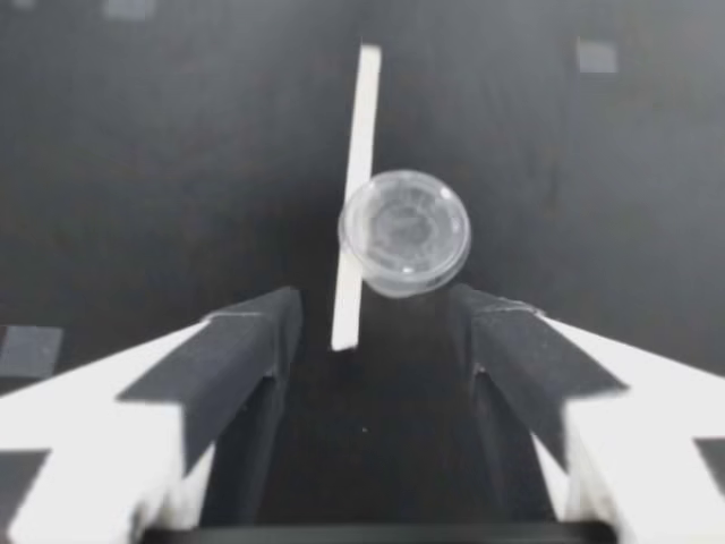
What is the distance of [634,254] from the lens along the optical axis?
28.4cm

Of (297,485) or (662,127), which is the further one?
(662,127)

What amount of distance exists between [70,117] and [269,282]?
0.356ft

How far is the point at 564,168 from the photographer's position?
0.299m

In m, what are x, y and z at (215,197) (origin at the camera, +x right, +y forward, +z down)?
(-0.065, 0.279, -0.027)

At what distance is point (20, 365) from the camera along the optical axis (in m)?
0.244

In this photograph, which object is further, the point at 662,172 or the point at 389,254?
the point at 662,172

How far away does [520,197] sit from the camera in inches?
11.45

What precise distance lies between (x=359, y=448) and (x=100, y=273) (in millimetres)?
113

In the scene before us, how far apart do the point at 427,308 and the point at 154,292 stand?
9.9 centimetres

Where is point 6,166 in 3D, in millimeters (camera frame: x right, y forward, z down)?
(-145, 276, -39)

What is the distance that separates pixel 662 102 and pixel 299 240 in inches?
6.79

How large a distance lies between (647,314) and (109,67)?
0.238 meters

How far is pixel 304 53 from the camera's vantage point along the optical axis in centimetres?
31.3

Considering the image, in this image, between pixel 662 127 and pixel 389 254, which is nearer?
pixel 389 254

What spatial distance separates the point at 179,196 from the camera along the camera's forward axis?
0.278 meters

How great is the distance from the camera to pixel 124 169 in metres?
0.280

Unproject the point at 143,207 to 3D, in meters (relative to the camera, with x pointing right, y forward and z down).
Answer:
(-0.092, 0.274, -0.023)

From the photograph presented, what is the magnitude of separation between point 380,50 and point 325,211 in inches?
3.35

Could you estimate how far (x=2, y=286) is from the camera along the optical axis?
0.839ft

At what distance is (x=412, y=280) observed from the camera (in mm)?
239
